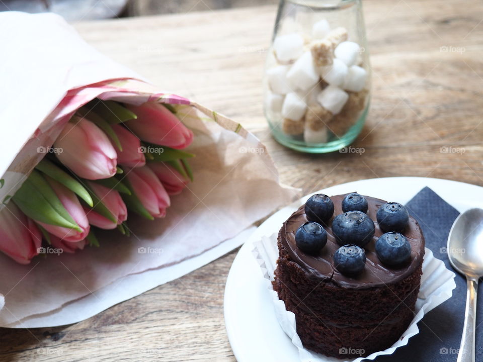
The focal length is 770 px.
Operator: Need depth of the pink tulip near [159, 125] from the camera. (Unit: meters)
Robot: The photo places the pink tulip near [159, 125] at a depth of 0.396 m.
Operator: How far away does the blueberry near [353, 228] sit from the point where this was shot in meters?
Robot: Measured from the camera, the blueberry near [353, 228] is 0.326 m away.
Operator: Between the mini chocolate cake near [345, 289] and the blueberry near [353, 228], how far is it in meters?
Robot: The actual distance between the blueberry near [353, 228] and the mini chocolate cake near [345, 289] is close to 0.026 m.
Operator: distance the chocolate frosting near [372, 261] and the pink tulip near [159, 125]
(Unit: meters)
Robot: The distance from the chocolate frosting near [372, 261] to the pink tulip near [159, 125] is 0.135 m.
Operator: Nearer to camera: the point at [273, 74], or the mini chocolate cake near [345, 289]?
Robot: Looking at the point at [273, 74] and the mini chocolate cake near [345, 289], the camera sits closer to the mini chocolate cake near [345, 289].
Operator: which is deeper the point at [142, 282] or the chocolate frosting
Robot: Depth comparison of the point at [142, 282] and the chocolate frosting: the farther is the point at [142, 282].
